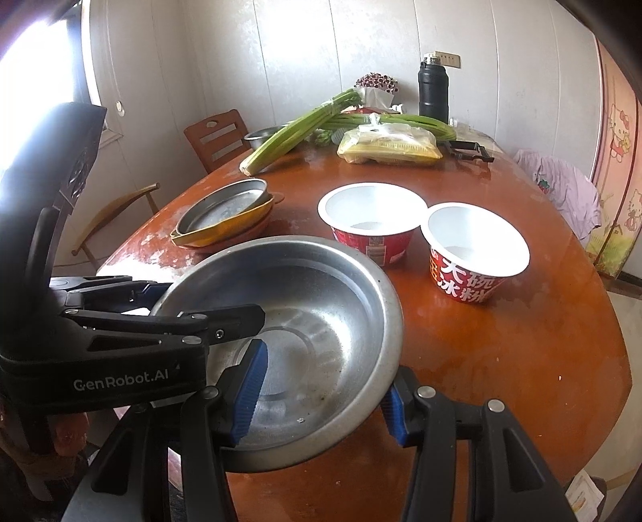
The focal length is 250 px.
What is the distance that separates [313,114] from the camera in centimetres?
49.9

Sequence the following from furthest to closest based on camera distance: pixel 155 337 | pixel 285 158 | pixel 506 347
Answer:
pixel 285 158 > pixel 506 347 > pixel 155 337

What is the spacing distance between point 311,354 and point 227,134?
137.4 cm

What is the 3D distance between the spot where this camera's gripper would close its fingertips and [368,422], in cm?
6.6

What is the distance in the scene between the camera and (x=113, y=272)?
0.318 m

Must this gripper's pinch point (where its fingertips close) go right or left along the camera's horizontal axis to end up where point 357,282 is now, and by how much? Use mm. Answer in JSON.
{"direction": "right", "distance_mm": 21}

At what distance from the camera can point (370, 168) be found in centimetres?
44.2

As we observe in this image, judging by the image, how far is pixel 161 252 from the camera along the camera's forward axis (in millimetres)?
330

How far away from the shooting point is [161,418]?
0.065m

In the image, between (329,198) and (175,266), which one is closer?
(329,198)

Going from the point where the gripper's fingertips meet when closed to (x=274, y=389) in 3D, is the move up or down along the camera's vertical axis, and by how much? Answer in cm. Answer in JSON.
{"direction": "down", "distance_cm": 2.7}

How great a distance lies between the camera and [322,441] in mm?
71

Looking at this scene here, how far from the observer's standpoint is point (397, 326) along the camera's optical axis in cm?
10.1

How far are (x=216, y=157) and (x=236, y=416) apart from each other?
1349mm

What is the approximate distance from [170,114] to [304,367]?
58.91 inches

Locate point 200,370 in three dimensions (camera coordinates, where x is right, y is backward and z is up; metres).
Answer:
(-0.041, -0.075, -0.031)

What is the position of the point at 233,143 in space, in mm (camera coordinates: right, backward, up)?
(-472, -1161, 767)

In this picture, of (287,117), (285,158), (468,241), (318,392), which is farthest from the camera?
(287,117)

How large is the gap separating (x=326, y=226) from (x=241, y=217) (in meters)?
0.109

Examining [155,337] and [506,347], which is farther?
[506,347]

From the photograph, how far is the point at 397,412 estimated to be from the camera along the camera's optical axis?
75mm

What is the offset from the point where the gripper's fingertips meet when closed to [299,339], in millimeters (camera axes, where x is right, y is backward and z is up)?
(-13, -23, 0)

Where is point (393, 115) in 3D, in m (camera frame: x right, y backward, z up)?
(0.208, -0.543, 0.454)

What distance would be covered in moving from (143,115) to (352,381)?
1419mm

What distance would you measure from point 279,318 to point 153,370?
0.354ft

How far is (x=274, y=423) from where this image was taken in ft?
0.384

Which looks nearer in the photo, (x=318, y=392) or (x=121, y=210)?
(x=318, y=392)
